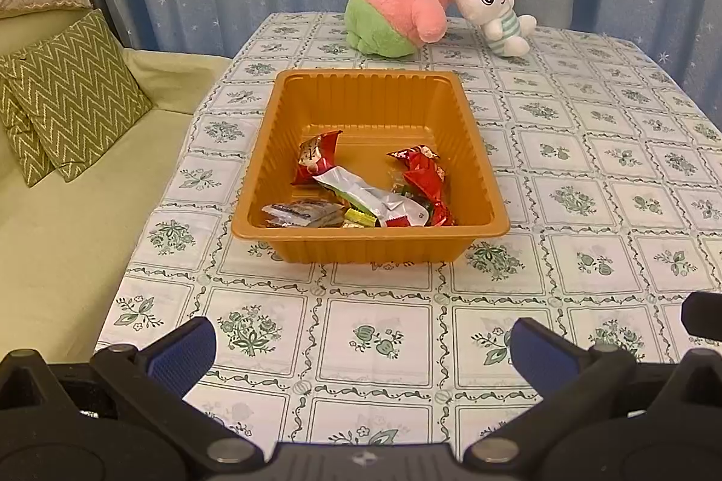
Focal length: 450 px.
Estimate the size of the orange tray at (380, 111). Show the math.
True size ≈ 21.3 cm
Edge pixels: (249, 165), (490, 167)
Apparent size = √((490 - 249)² + (167 - 165)²) = 241 px
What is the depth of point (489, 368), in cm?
31.7
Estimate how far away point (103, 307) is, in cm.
78.8
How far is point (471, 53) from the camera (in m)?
0.708
